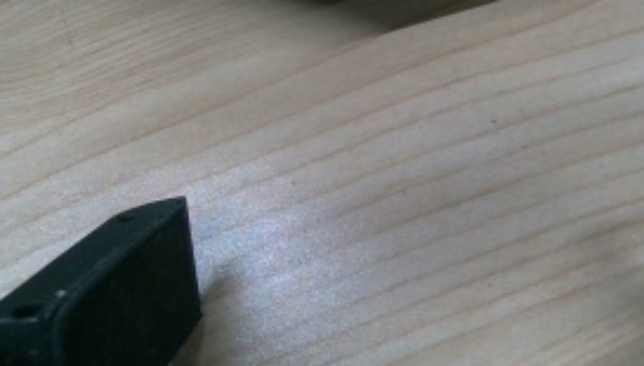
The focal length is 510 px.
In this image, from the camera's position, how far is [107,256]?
0.07 metres

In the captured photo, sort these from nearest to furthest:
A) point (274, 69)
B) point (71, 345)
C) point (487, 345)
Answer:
point (71, 345) < point (487, 345) < point (274, 69)

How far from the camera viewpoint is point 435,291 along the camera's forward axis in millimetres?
123

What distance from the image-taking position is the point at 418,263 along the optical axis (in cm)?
12.7

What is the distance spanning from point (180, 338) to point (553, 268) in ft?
0.30

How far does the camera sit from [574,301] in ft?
0.40

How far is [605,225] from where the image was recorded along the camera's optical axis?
5.40 inches

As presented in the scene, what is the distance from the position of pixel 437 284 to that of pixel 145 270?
7.2 cm

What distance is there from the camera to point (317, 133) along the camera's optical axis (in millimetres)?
148

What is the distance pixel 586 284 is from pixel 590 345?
0.65 inches

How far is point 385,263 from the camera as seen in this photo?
0.13m

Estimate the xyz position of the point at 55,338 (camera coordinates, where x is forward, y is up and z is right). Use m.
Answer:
(0.062, -0.018, -0.031)

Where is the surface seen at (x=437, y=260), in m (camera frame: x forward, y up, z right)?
(0.128, -0.020, 0.030)

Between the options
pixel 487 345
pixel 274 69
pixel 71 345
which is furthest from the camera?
pixel 274 69

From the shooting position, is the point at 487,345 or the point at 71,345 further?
the point at 487,345

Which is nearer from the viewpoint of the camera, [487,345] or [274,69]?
[487,345]

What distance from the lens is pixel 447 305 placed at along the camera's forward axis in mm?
121

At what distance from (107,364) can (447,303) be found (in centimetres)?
7.7

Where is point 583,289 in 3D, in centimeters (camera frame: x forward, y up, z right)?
(12.5, -2.8, 6.8)

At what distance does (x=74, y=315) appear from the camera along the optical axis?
2.54 inches

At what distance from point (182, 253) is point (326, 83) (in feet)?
0.26
